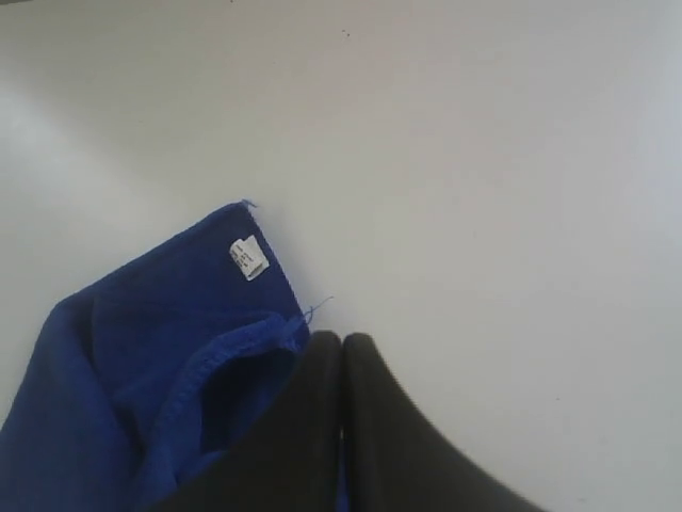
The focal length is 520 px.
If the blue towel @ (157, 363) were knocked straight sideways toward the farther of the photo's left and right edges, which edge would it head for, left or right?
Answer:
right
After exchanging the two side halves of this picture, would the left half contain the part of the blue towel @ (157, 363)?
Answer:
no
